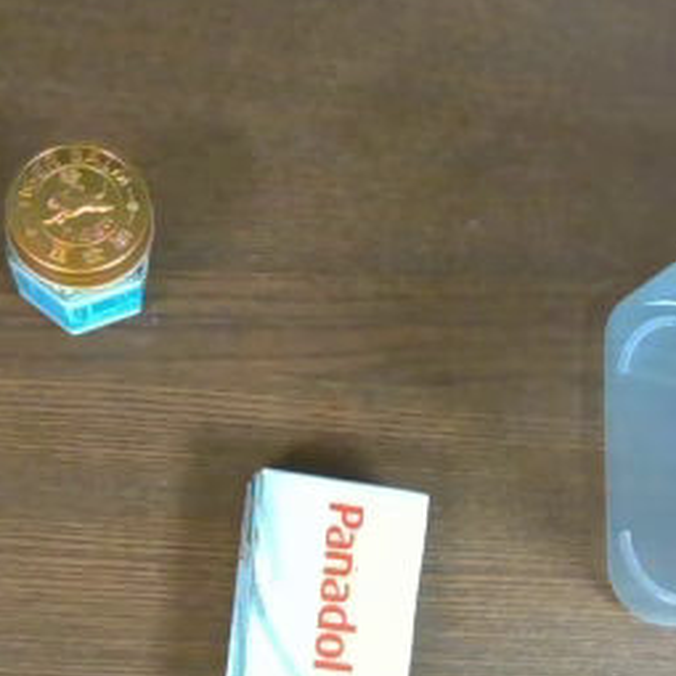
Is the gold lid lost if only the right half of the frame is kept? Yes.
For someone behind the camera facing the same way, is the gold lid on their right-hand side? No.
